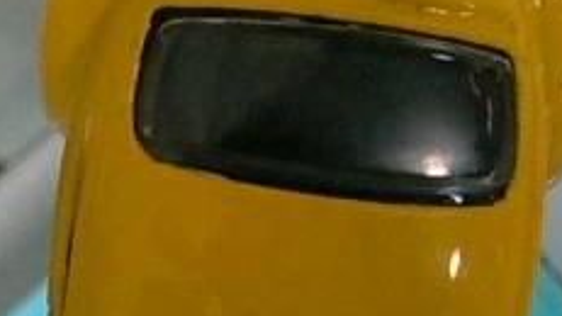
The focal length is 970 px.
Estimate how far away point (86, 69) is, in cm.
8.0
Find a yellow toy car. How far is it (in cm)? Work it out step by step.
Pixel: (324, 40)
Edge pixels: (62, 173), (542, 218)
Size in the image = √((542 - 62)² + (218 - 173)²) = 482 px
Real size ≈ 3.5 cm
Depth = focal length · real size / size in the image = 970 · 3.5 / 482 = 7.0 cm
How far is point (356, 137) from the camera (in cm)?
6.6
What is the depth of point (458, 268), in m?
0.07
